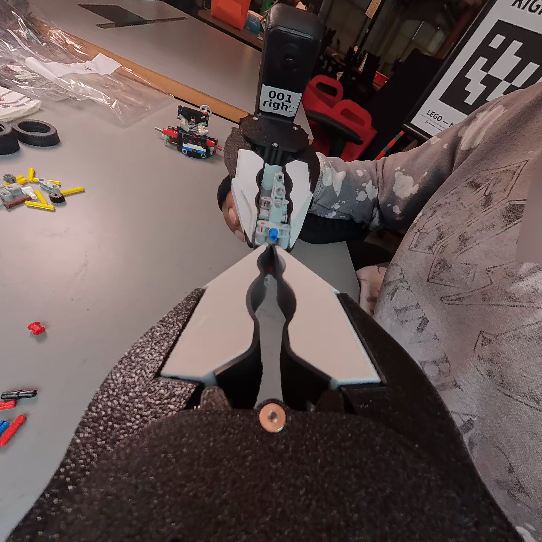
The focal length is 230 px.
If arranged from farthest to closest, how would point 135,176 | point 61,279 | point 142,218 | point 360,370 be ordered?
1. point 135,176
2. point 142,218
3. point 61,279
4. point 360,370

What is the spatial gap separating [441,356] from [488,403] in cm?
4.5

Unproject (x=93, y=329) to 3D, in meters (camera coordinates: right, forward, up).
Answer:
(-0.151, 0.194, -0.049)

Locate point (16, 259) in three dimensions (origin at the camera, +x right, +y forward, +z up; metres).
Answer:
(-0.230, 0.205, 0.011)

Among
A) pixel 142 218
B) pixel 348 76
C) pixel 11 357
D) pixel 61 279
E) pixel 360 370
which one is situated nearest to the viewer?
pixel 360 370

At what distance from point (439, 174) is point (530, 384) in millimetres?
263

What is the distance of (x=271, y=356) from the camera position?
0.773ft

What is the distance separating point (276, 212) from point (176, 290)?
14.6 centimetres

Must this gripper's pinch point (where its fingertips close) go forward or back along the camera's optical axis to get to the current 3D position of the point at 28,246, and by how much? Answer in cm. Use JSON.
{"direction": "forward", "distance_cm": 6.3}

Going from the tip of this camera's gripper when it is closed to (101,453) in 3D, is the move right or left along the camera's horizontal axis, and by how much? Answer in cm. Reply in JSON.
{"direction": "left", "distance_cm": 3.7}

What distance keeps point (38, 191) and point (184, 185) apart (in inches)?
6.63

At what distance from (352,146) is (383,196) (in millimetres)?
711

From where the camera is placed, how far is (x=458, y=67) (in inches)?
21.76

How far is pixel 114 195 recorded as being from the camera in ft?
0.966

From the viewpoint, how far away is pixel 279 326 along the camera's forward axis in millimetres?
261

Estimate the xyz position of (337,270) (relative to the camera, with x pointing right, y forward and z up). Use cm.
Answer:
(10.7, 36.5, 0.2)

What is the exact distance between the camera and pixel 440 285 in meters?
0.243

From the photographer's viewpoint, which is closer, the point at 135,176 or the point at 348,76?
the point at 135,176

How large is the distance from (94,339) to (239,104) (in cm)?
64.0

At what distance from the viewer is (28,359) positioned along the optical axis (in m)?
0.167

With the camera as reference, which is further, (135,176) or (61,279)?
(135,176)

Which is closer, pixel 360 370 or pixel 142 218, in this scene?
pixel 360 370

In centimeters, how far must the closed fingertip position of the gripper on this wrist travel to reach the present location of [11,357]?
20.2

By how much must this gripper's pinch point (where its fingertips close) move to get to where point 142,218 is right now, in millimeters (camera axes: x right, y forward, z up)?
(-162, 135, 52)

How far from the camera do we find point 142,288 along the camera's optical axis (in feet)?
0.757

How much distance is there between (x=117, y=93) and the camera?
431mm

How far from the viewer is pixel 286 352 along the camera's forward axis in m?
0.071
